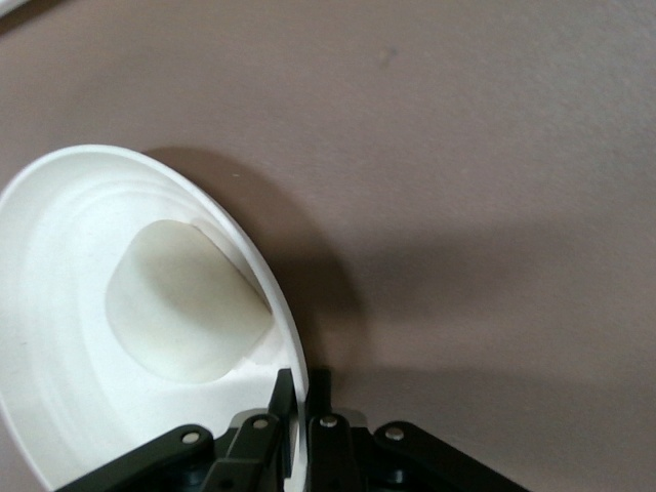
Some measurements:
Give me the width of the bun at 185,309, please.
Answer: 2.7 inches.
how far the plate at 62,309 from the bun at 185,309
Answer: 4.2 inches.
Need the farther of the plate at 62,309 and the bun at 185,309 from the camera.
Answer: The plate.
